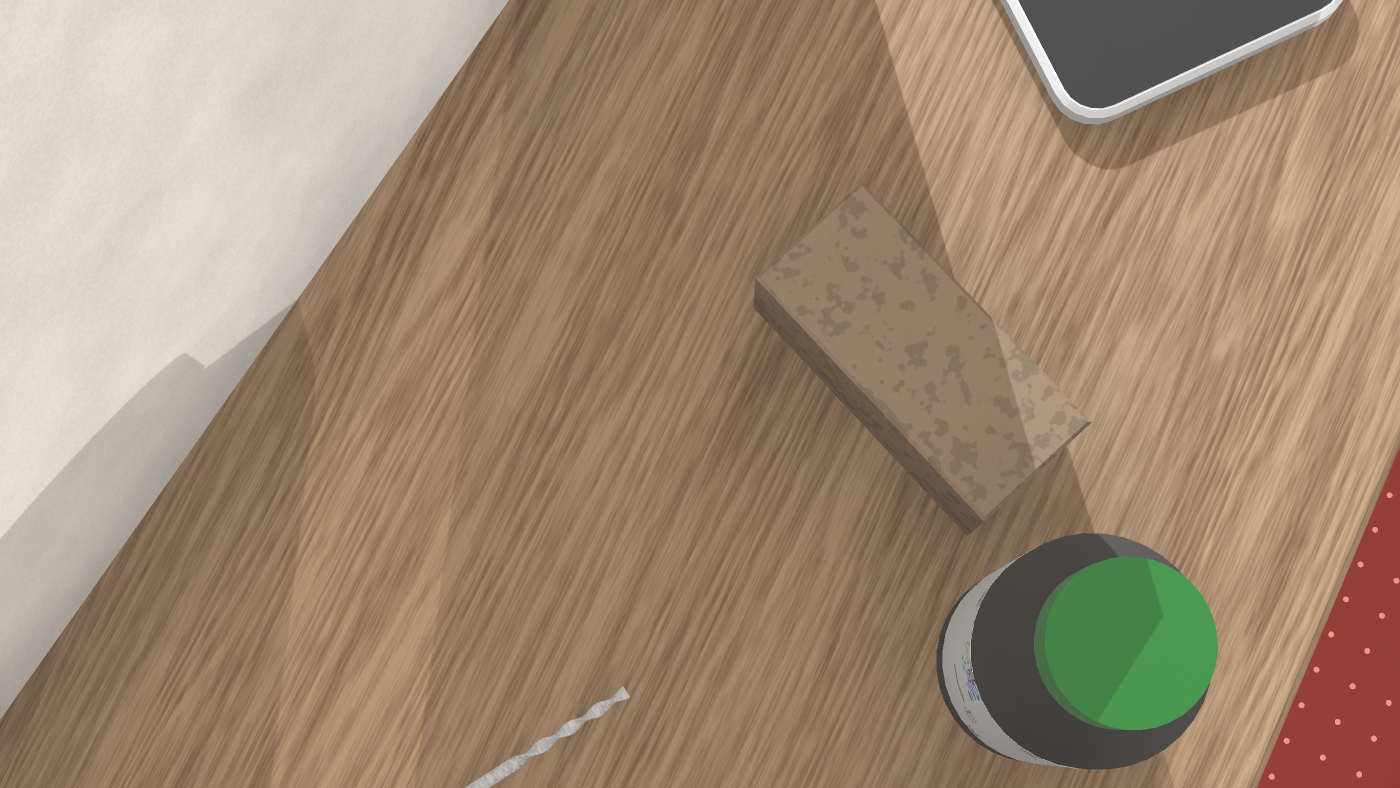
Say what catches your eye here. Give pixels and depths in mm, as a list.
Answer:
- box (916, 359): 445 mm

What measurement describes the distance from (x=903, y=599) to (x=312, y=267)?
6.26 inches

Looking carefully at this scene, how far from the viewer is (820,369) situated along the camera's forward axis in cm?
46.8

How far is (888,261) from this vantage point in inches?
17.66

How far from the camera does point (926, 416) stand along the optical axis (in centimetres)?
44.3

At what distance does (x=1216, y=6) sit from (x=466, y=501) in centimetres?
21.3

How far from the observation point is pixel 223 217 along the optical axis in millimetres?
411

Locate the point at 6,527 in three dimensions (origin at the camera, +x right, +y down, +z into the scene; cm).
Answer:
(-13.8, 2.6, 40.4)

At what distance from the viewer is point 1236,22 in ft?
1.59

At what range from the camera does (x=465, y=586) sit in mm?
473

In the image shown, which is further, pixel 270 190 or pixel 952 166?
pixel 952 166

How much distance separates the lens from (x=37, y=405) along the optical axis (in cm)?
38.2

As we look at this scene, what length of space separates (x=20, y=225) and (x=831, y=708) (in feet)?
0.72

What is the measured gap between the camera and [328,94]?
42.4 centimetres

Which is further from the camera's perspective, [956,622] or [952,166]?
[952,166]

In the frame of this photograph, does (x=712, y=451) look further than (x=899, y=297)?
Yes

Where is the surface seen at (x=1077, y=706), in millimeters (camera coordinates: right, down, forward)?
(65, 54, 352)

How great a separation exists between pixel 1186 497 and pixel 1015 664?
0.376 feet
